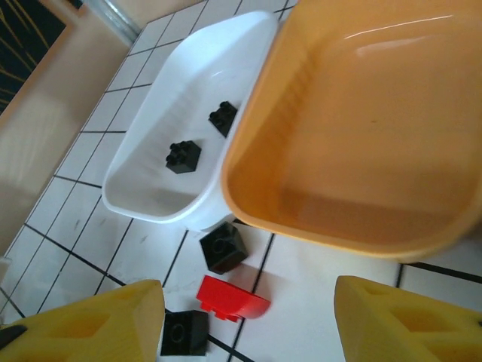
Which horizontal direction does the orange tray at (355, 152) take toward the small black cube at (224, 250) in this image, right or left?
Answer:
left
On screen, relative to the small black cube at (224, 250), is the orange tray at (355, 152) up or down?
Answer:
up
